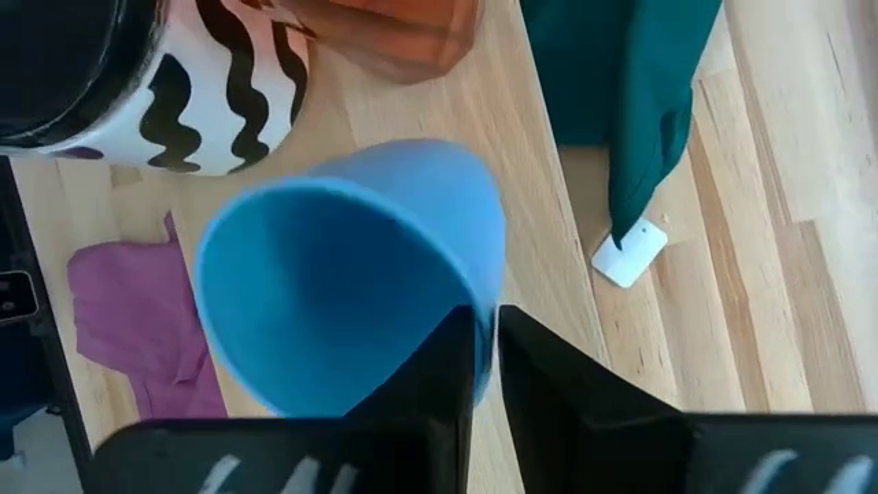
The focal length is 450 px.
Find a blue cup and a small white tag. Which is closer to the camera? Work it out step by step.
Blue cup: pixel (299, 258), depth ≈ 13.6 cm
Small white tag: pixel (620, 265), depth ≈ 33.2 cm
Compare the depths: 13.6 < 33.2
Closer: blue cup
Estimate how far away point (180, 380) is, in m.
0.40
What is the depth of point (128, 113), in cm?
13.3
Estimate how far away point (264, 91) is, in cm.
17.7
